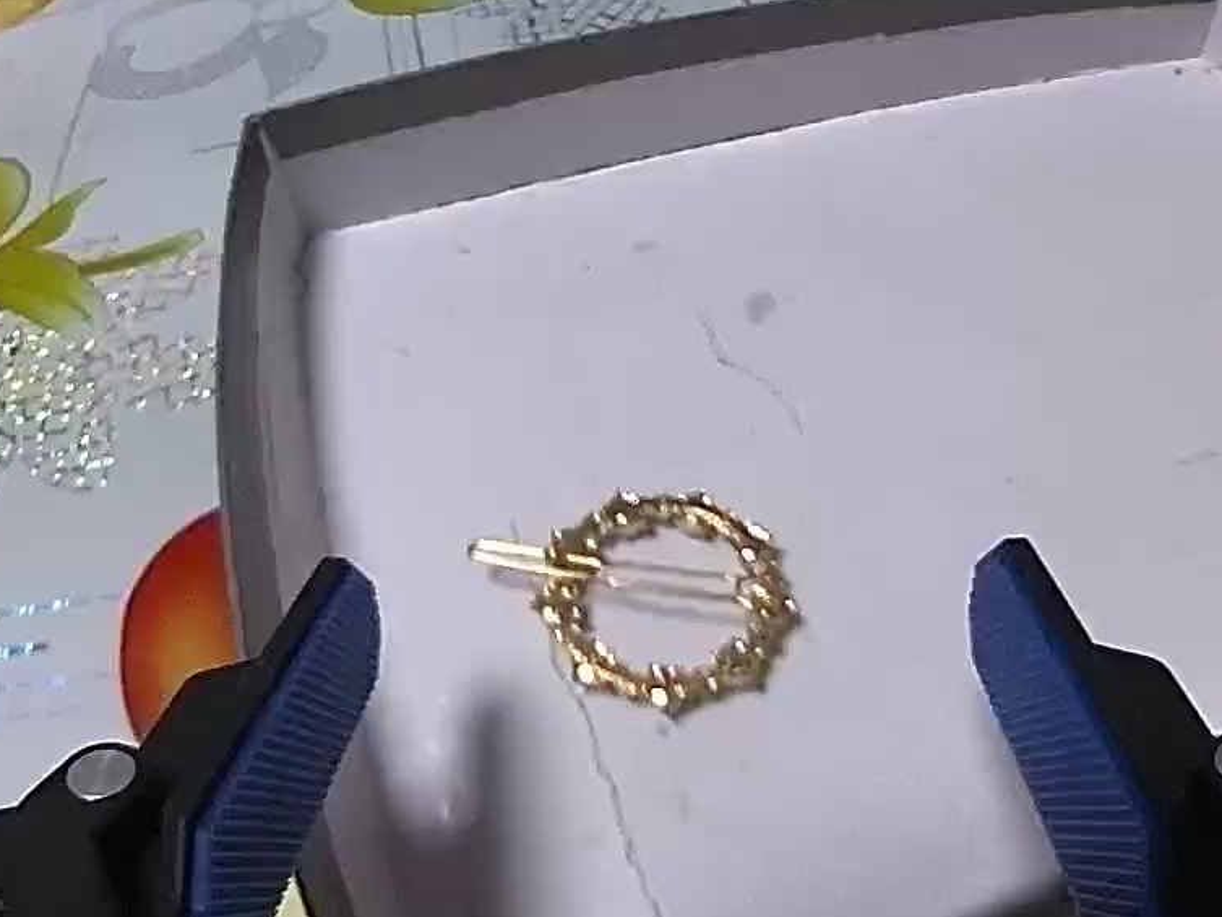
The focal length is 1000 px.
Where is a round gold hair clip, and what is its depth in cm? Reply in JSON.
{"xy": [565, 570], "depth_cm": 16.2}
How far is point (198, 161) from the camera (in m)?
0.252
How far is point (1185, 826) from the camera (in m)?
0.063
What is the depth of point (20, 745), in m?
0.134
